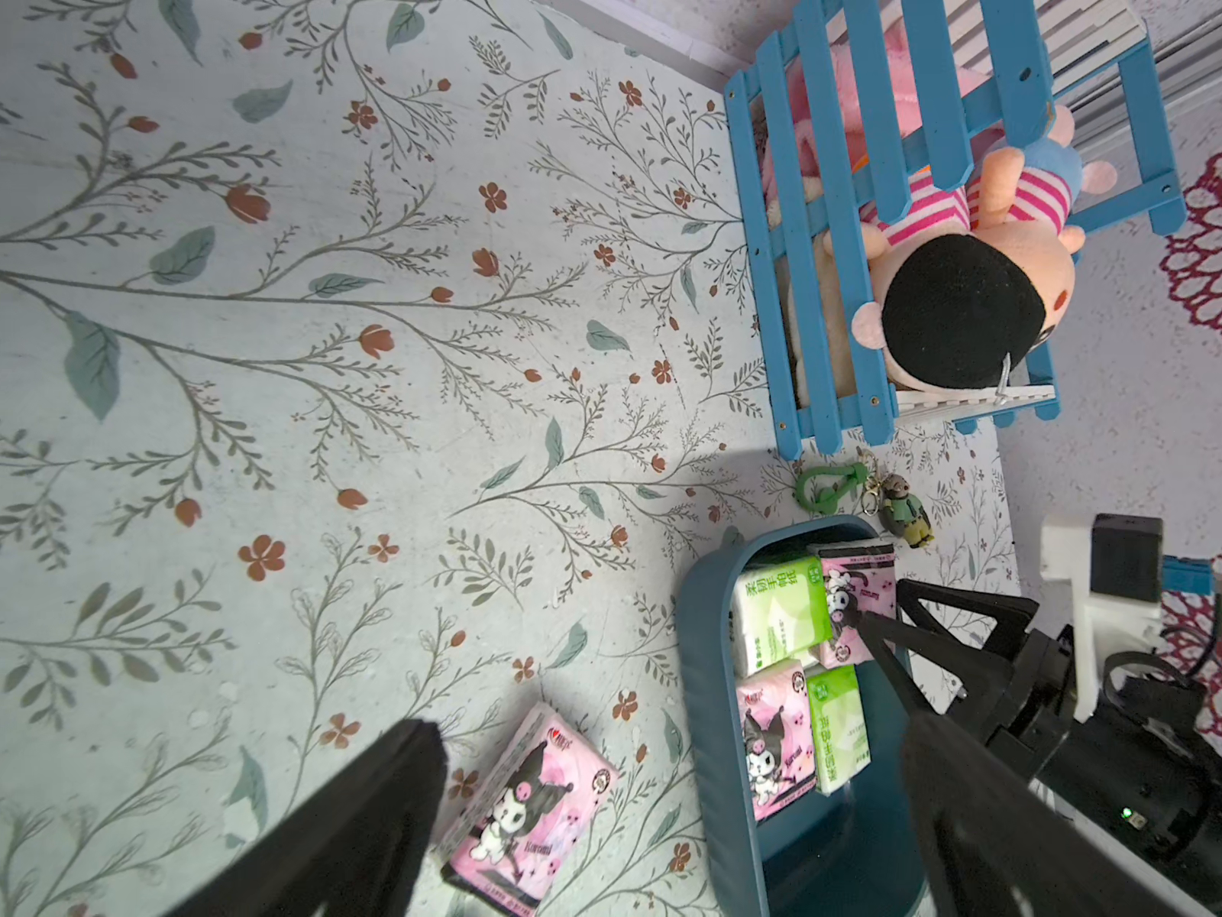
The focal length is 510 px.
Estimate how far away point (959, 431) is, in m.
0.595
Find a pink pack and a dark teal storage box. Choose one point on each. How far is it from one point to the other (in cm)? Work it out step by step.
Pink pack: pixel (515, 832), depth ≈ 24.0 cm
Dark teal storage box: pixel (831, 857), depth ≈ 36.9 cm
Difference across the image ≈ 21.3 cm
Depth difference = 36.9 - 24.0 = 12.9 cm
Total distance = sqrt(difference across the image^2 + depth difference^2) = sqrt(21.3^2 + 12.9^2) = 24.9 cm
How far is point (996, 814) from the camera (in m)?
0.069
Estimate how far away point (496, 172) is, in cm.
31.4
